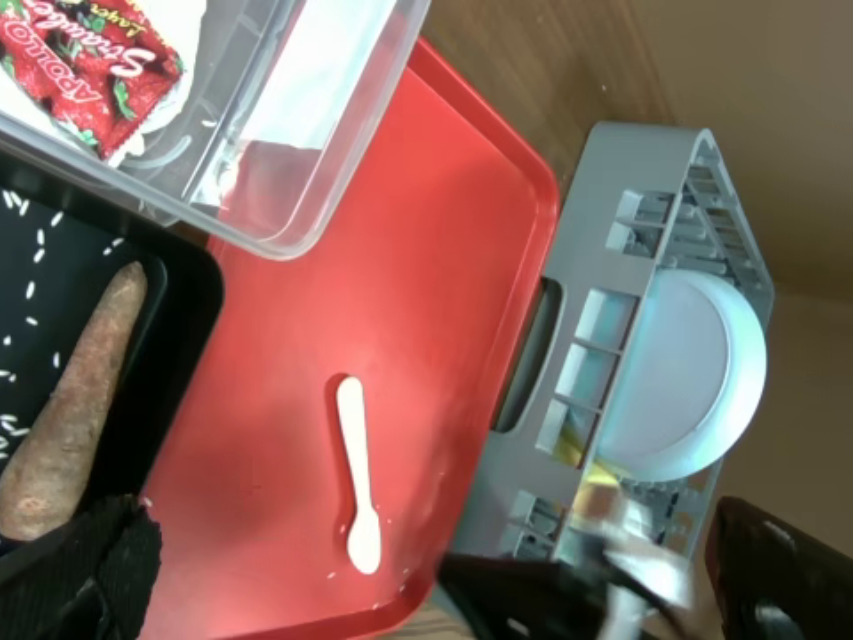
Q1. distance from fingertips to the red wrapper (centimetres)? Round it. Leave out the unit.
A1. 22

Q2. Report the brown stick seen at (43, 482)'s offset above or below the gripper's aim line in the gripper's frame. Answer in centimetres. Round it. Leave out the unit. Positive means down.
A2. 9

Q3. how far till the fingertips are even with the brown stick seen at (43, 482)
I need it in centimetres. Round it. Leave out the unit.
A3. 11

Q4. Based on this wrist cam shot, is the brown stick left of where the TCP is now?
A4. yes

